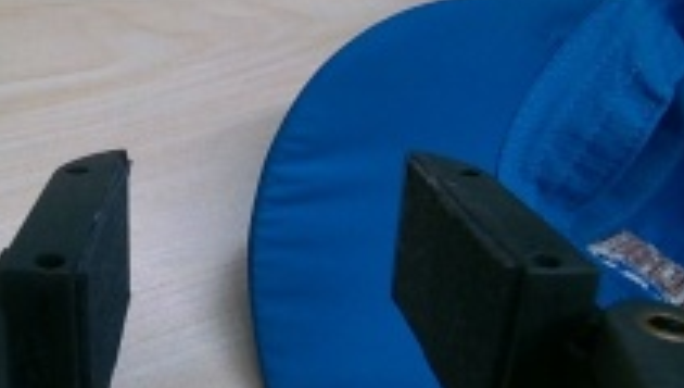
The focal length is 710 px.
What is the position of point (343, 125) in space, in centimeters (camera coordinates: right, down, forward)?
(0.0, -1.6, 16.6)

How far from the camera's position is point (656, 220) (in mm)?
219

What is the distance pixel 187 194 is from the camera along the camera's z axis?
0.589 ft

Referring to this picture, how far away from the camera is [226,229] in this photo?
177 mm

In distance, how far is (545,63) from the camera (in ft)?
0.657

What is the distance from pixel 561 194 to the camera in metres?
0.201

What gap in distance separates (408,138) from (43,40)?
4.23 inches

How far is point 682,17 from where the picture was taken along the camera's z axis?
0.238 m

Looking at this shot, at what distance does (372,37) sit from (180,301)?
0.075 meters

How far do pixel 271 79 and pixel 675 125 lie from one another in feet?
0.389

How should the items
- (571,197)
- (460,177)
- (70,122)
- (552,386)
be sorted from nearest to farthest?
(552,386), (460,177), (70,122), (571,197)

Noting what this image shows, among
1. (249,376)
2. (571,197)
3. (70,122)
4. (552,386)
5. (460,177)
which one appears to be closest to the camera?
(552,386)

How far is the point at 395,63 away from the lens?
0.565ft

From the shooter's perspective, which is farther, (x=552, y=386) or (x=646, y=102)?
(x=646, y=102)

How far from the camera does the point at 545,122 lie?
0.652 feet

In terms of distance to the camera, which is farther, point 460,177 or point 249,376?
point 249,376

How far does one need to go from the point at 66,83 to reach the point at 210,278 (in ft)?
0.234

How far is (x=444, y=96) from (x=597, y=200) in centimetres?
5.9

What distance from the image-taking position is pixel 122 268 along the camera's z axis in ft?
0.347

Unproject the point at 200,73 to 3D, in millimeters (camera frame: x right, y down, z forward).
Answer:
(-42, -36, 208)

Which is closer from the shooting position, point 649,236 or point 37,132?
point 37,132

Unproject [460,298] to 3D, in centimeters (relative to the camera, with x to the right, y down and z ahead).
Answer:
(1.4, 1.3, 9.2)

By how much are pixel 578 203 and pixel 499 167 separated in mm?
26
